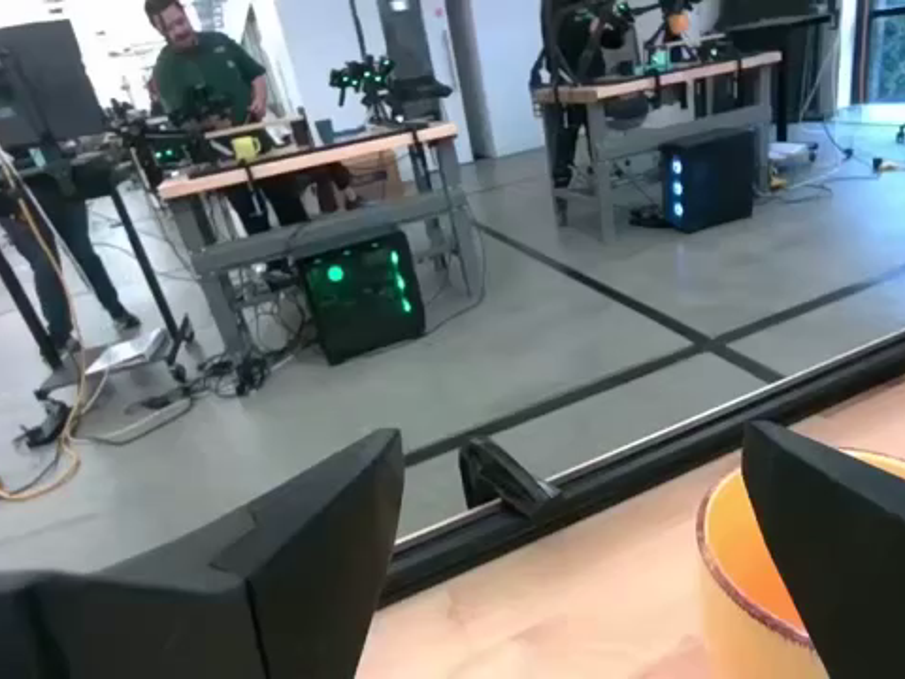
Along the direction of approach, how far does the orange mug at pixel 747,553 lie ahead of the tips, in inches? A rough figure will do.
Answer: 3 inches along the approach axis.
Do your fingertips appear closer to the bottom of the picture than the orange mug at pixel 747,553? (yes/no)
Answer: No.
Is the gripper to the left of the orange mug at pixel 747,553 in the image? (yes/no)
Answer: yes
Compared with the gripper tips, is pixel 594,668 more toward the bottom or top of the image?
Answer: Pixel 594,668 is closer to the bottom edge than the gripper tips.
